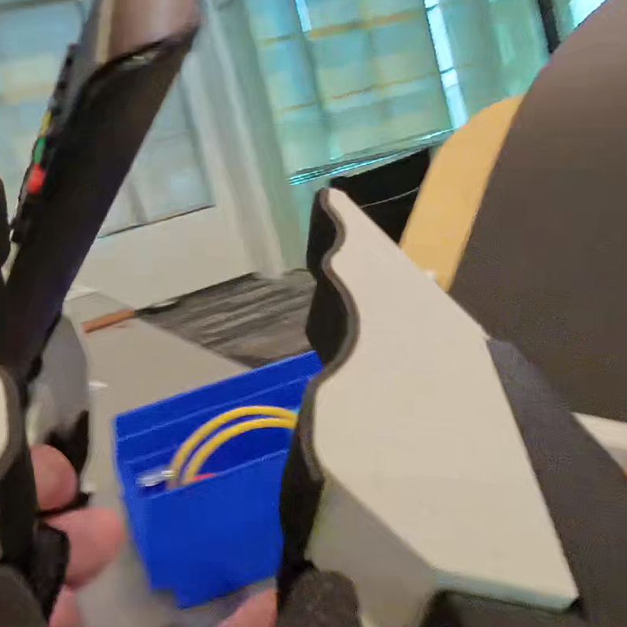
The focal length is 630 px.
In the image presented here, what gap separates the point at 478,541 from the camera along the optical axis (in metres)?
0.073

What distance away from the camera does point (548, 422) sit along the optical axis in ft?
0.290

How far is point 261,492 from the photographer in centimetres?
51.4

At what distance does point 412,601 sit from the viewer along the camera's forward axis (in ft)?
0.233

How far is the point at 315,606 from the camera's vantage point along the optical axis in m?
0.063

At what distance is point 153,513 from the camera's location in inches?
18.67

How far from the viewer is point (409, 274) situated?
11.0cm

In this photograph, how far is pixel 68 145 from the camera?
0.394 feet

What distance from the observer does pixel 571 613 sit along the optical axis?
0.228 feet
